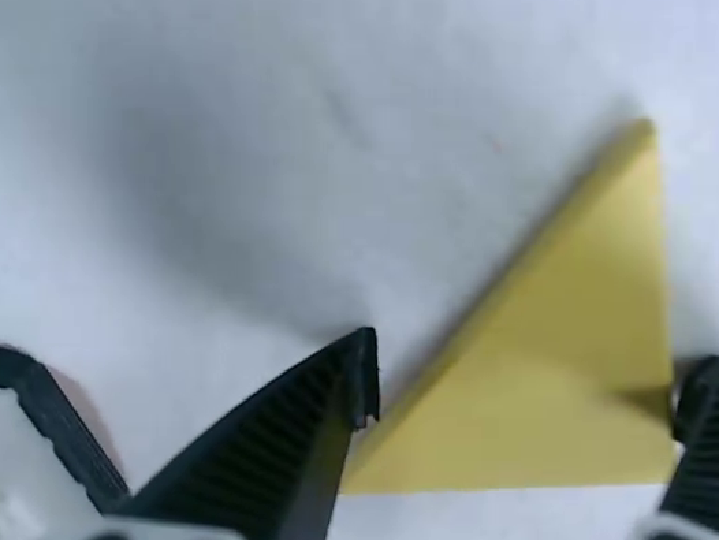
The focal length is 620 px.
Tell me how far into the scene the spot at (645, 394) sits, measured from the camera. Measure in m. Tell me briefly.
Answer:
The depth is 0.13 m.
Find the table. Give the pixel, then the depth in m.
Answer:
(227, 97), 0.12 m
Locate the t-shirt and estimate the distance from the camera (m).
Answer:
I can't spot any t-shirt.
Distance of the yellow triangle at pixel (567, 386) from the lens, in m? Tell me briefly.
Answer:
It's about 0.14 m away.
